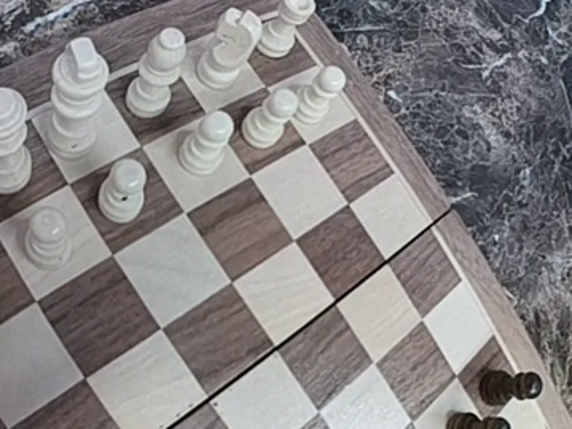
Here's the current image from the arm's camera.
[INFO] the point at (333, 324) depth estimate: 20.3 centimetres.
[INFO] the point at (10, 219) z distance from camera: 16.8 centimetres.
[INFO] the point at (10, 219) to the point at (90, 0) dist: 12.3 centimetres.
[INFO] depth to the point at (359, 123): 24.0 centimetres.
[INFO] farther one between the point at (47, 228) and the point at (405, 286): The point at (405, 286).
[INFO] depth order the point at (90, 0) vs the point at (494, 420) - farther: The point at (90, 0).
[INFO] straight-line distance the point at (47, 228) to the point at (333, 324): 11.0 centimetres.
